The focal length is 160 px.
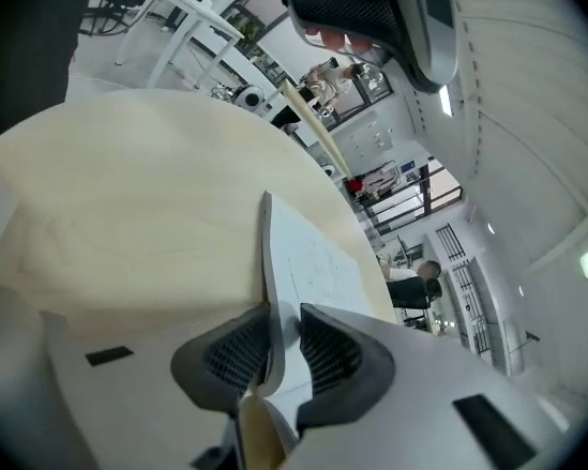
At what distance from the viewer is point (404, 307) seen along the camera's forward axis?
4.637ft

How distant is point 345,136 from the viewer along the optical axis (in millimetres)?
3081

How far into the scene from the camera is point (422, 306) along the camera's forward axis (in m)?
1.28

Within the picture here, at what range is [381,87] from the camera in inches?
102.93

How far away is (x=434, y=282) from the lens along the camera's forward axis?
46.98 inches

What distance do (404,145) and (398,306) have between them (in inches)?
164.28

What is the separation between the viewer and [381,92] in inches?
106.95

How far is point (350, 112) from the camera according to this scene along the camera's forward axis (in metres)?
3.27

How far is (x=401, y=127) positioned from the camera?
3.16 metres

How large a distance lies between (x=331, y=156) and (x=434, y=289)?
1.54 meters

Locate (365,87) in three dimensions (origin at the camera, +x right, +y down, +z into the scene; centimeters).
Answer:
(164.5, -327.6, 268.2)

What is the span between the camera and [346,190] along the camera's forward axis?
13.958 ft

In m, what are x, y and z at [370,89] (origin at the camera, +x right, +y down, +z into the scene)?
(1.756, -3.256, 2.708)

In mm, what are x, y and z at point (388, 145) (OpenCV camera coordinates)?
(2179, -2034, 3138)
